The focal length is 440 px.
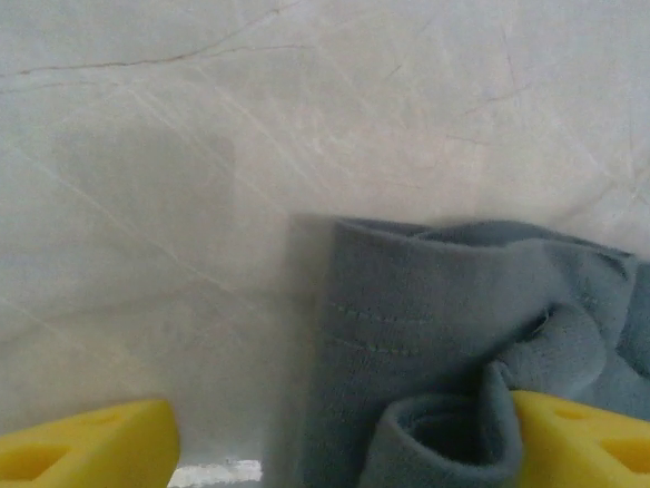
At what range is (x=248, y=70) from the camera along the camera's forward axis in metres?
0.086

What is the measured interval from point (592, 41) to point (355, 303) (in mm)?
99

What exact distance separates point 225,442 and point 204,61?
0.078 meters

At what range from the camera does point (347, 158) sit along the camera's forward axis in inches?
3.76

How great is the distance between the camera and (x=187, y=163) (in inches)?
3.31

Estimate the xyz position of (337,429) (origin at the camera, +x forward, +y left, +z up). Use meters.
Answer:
(0.085, -0.003, -0.036)

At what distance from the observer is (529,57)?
109mm

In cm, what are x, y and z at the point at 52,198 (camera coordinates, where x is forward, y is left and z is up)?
(7.7, 4.8, 0.8)

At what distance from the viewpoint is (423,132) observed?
0.333 ft

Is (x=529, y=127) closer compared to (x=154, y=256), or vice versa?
(x=154, y=256)

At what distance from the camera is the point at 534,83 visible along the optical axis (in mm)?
111

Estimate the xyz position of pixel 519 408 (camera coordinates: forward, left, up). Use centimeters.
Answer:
(8.1, -3.7, -3.1)

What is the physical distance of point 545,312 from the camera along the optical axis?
0.100 metres

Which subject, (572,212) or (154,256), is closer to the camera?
(154,256)

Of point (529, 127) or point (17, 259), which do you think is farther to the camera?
point (529, 127)

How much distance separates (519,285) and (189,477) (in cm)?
8.2

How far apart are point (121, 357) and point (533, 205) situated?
10.5 cm

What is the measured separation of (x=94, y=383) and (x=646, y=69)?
0.532ft

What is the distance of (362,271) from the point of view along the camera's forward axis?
0.084 metres

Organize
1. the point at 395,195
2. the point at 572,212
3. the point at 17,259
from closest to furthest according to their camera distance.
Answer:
1. the point at 17,259
2. the point at 395,195
3. the point at 572,212

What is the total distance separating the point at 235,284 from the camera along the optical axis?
9.0 cm

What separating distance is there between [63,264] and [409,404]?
69 millimetres

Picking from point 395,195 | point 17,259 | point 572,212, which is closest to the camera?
point 17,259
